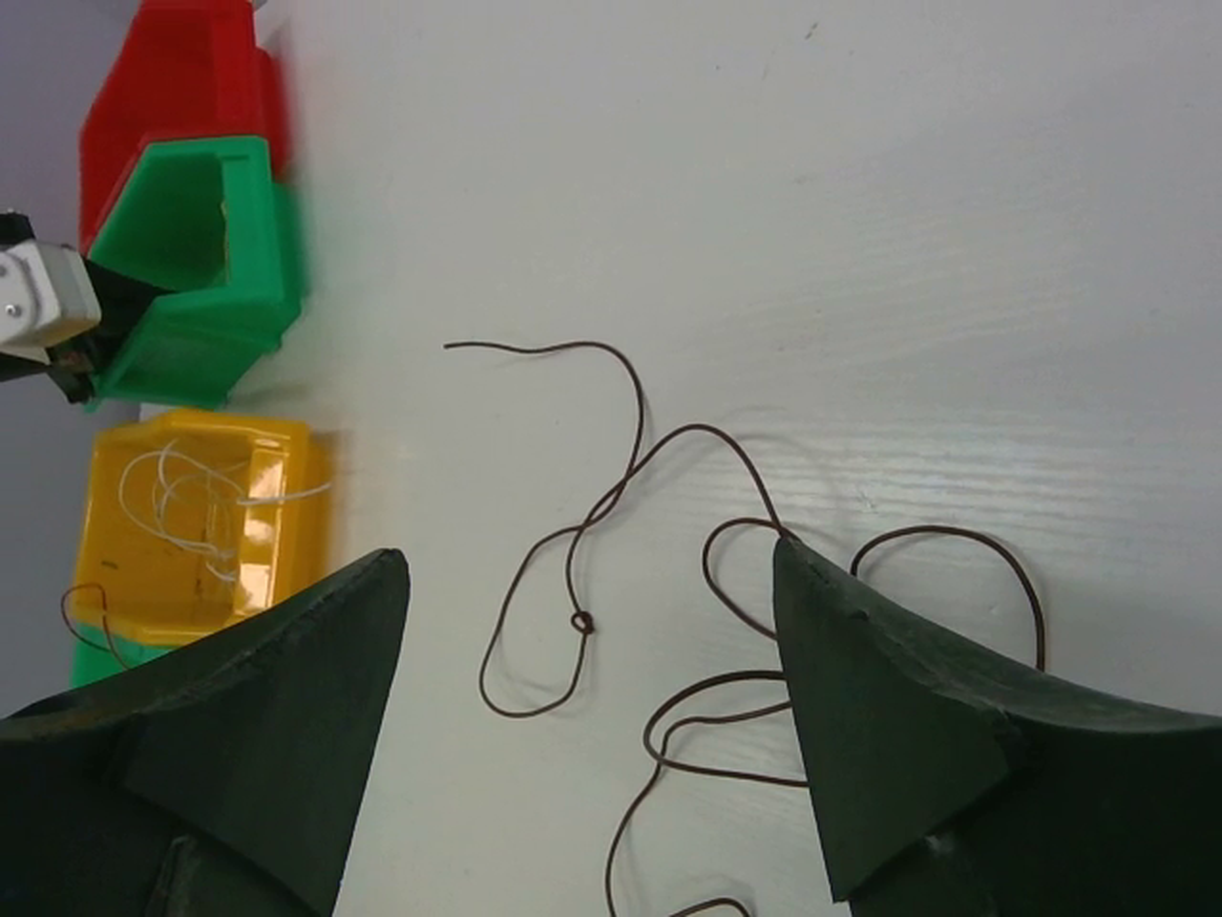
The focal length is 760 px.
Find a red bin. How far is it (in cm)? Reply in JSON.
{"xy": [193, 77], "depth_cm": 55.5}
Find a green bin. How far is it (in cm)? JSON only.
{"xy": [201, 224], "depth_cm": 51.5}
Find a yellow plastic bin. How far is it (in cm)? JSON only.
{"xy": [172, 597], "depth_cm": 49.5}
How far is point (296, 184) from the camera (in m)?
0.507
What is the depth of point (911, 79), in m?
0.221
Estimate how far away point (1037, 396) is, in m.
0.191
